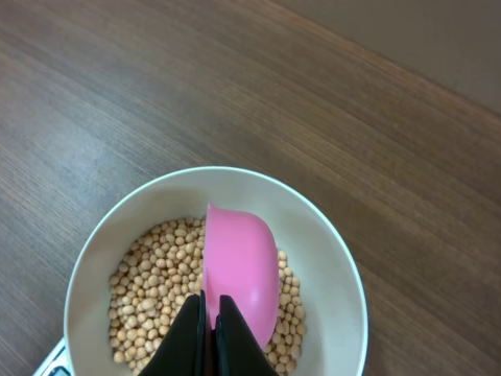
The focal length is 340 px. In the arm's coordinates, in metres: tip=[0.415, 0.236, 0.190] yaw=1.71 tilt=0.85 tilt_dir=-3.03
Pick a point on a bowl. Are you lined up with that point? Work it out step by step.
Bowl: pixel (173, 197)
Where the gripper would land if lowered vertically: (204, 328)
Offset right in the image ≈ -0.023 m
Offset up in the image ≈ 0.082 m
Image right, in the arm's axes = (cos(yaw), sin(yaw)) = (cos(1.71), sin(1.71)) = (-0.139, 0.990)
Image up, in the arm's axes = (-sin(yaw), cos(yaw)) = (-0.990, -0.139)
Move = offset right * image right + offset up * image up = -0.023 * (-0.139, 0.990) + 0.082 * (-0.990, -0.139) = (-0.078, -0.034) m
Target = tip + move = (0.415, 0.236) + (-0.078, -0.034) = (0.337, 0.202) m
Length of the move = sqrt((-0.078)^2 + (-0.034)^2) = 0.085 m
Lined up (within 0.02 m)? 0.085 >= 0.02, so no
